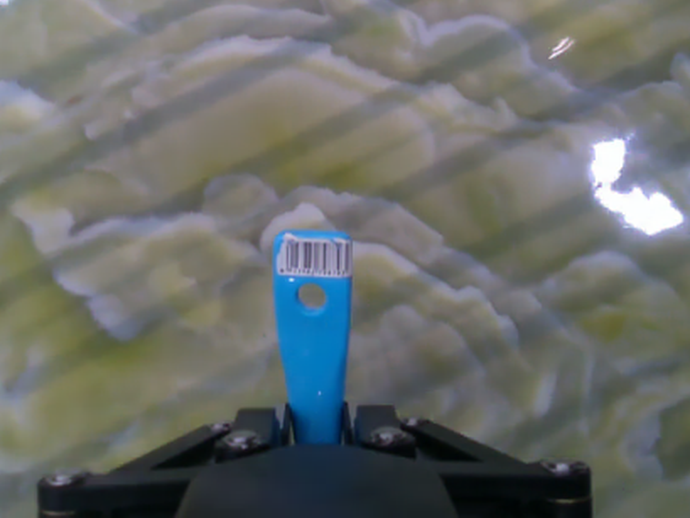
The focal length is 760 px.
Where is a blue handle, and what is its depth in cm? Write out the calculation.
Position in the image: (312, 253)
Endpoints: (279, 337), (348, 337)
Apparent span = 348 - 279 = 69 px
Physical span ≈ 1.4 cm
Distance = focal length × physical span / apparent span = 760 × 1.4 / 69 = 15.4 cm
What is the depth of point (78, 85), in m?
0.349
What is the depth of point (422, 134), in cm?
34.6
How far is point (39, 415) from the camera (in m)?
0.345
